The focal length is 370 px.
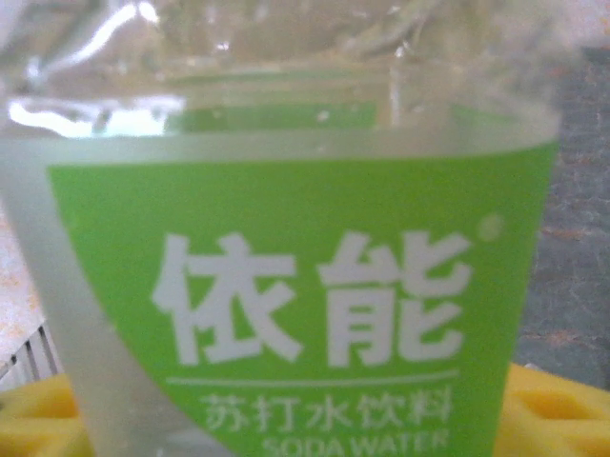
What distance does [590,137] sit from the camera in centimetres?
38.2

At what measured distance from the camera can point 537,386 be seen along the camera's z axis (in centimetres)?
7.1

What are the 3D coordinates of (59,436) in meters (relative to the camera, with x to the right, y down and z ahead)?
(-0.037, 0.032, 0.055)

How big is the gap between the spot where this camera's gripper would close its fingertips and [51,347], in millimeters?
664

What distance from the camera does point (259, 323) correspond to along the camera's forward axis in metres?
0.05

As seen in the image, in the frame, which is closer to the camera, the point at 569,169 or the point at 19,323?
the point at 569,169

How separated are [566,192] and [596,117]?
0.10 metres

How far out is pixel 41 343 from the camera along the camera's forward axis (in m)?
0.60

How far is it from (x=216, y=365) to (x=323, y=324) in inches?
0.65

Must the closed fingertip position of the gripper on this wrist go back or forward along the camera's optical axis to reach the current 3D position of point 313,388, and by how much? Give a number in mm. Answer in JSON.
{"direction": "back", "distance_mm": 41}

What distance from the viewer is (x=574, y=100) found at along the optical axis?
41.3 cm

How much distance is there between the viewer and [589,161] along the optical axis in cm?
36.9

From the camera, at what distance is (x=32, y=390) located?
0.07m

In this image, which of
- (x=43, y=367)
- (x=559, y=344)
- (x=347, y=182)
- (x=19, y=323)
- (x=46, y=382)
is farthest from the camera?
(x=19, y=323)

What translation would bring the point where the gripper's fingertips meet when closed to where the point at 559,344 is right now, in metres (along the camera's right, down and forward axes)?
(0.202, 0.061, 0.206)

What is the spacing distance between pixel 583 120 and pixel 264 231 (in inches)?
18.64

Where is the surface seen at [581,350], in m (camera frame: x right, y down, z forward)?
(0.215, 0.099, 0.290)

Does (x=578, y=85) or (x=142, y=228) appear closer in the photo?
(x=142, y=228)

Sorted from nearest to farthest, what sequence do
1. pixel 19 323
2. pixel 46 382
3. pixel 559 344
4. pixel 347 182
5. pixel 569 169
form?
pixel 347 182, pixel 46 382, pixel 559 344, pixel 569 169, pixel 19 323

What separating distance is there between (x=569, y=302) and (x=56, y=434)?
1.197ft

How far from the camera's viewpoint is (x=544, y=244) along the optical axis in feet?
1.13

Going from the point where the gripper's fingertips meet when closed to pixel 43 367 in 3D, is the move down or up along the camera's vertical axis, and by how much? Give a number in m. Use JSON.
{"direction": "down", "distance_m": 0.185}

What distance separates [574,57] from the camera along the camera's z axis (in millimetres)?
445

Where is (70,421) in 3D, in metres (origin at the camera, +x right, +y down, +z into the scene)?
(-0.038, 0.031, 0.058)

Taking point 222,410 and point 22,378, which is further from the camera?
point 22,378

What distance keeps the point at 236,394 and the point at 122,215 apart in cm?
2.9

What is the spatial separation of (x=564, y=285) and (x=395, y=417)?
0.34m
